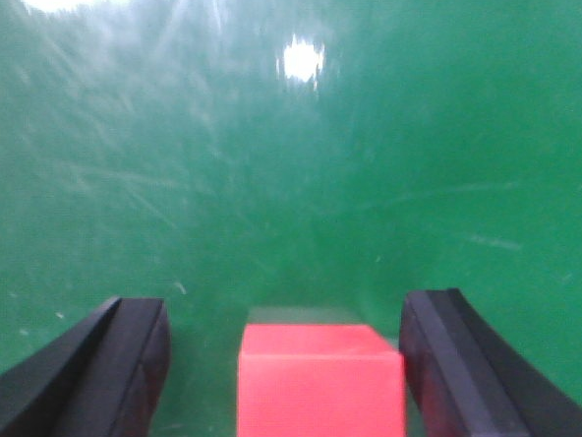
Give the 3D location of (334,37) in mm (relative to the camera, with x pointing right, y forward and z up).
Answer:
(14, 151, 57)

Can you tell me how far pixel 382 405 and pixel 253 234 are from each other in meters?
0.062

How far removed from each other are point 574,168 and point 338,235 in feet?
0.253

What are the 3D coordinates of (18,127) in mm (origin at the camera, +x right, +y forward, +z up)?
(-82, 146, 27)

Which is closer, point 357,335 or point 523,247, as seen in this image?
point 357,335

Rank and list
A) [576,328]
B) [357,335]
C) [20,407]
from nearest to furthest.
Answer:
[20,407]
[357,335]
[576,328]

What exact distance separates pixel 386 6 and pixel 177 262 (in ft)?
0.336

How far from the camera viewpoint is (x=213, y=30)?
0.488 feet

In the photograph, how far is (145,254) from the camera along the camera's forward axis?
14.6 cm

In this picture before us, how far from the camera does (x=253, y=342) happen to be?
11.9 cm

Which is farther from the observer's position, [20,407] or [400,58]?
[400,58]

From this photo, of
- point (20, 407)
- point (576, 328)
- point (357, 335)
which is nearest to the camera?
point (20, 407)

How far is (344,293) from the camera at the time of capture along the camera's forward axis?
148 millimetres

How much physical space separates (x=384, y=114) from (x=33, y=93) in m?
0.107

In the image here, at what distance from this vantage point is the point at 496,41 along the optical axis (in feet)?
0.506

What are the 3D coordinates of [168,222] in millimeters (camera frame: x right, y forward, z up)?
(-37, 147, -1)

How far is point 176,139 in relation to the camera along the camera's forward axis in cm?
14.8

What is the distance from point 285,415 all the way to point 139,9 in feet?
0.402

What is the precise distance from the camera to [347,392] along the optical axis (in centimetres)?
10.7

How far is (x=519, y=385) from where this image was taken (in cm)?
8.3

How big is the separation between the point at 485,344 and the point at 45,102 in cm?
13.6

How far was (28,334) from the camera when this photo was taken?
0.471 feet

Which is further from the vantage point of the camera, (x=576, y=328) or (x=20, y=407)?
(x=576, y=328)
